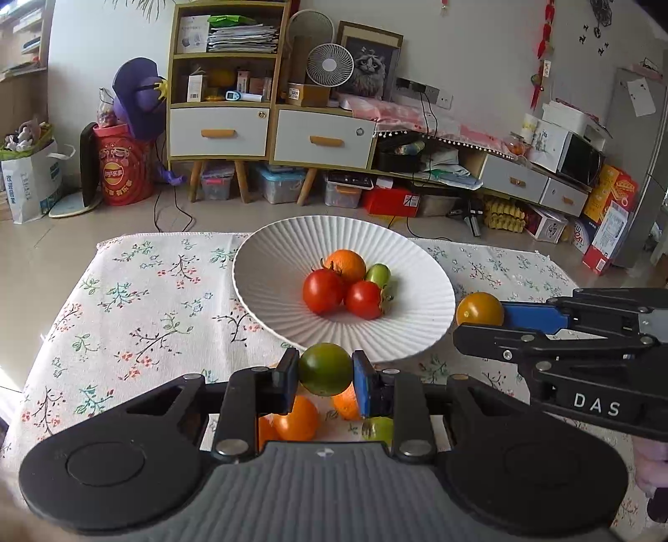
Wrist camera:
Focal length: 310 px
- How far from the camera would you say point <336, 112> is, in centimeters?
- Point <336, 112> sits about 96.9 centimeters away.
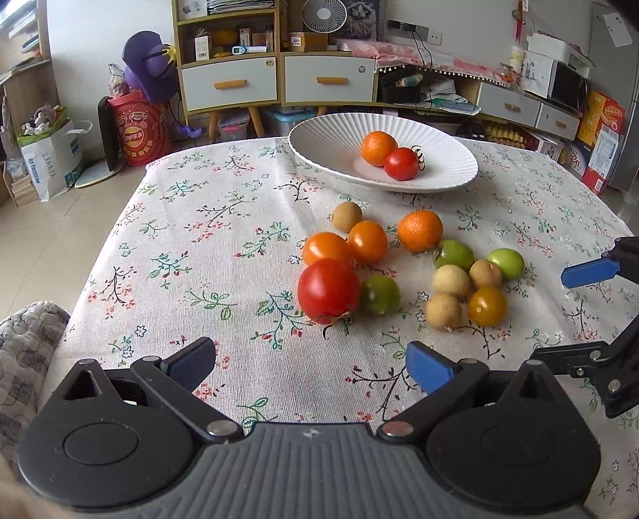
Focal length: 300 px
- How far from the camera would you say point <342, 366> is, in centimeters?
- Point <342, 366> sits about 16.3 centimeters away.
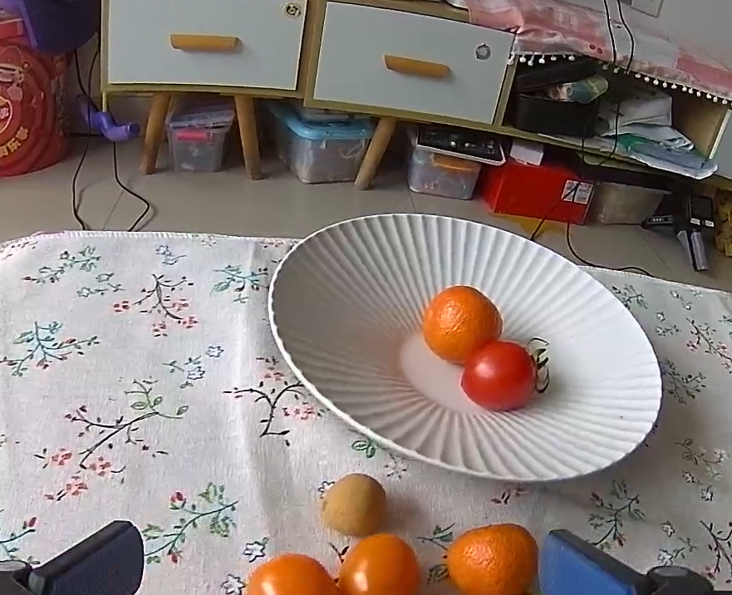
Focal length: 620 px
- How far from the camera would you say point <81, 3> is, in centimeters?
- Point <81, 3> sits about 100.9 centimeters away.
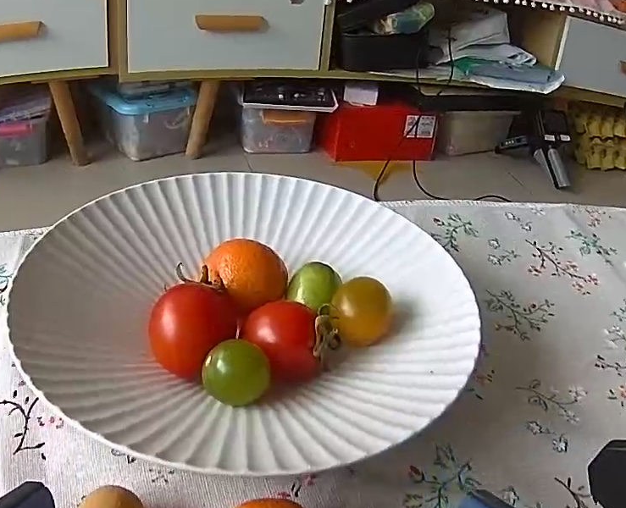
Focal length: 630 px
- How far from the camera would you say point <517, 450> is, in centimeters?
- Point <517, 450> sits about 25.8 centimeters away.
